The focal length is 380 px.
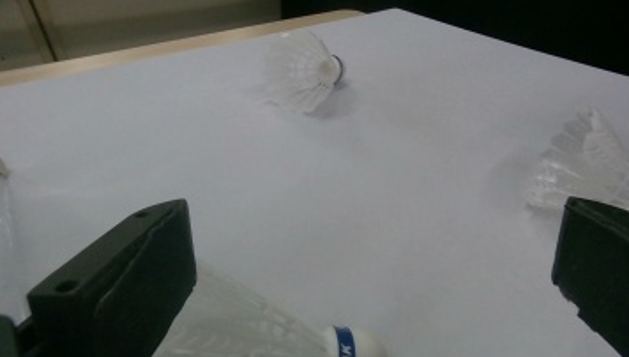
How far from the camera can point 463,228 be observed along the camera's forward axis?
0.689ft

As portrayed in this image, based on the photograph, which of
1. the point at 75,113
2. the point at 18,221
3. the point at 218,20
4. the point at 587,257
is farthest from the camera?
the point at 218,20

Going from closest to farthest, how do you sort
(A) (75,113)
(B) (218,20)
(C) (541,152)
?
(C) (541,152) < (A) (75,113) < (B) (218,20)

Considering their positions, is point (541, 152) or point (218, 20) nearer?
point (541, 152)

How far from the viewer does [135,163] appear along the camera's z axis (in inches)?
10.03

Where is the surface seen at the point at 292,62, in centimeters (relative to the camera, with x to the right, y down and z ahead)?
(-1.8, -9.6, 32.2)

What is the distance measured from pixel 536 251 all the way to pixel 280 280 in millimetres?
136

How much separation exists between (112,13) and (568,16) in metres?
1.247

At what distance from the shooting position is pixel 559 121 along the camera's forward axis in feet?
1.025

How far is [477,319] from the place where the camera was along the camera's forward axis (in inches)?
6.50

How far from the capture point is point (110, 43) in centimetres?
127.8

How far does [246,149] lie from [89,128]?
12.0 centimetres

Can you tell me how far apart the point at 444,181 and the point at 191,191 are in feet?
0.519

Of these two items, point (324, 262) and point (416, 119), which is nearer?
point (324, 262)

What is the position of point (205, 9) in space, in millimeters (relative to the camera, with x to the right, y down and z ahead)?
(-384, -599, 1396)

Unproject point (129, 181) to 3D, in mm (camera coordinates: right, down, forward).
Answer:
(-113, 2, 240)

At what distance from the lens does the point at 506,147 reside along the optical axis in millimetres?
279

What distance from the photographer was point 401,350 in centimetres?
15.3

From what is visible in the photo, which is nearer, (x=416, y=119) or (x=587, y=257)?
(x=587, y=257)

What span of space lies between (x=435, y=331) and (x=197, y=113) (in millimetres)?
238

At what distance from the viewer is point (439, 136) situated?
28.8 centimetres

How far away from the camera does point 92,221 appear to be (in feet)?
0.693

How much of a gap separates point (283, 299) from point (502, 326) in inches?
3.85
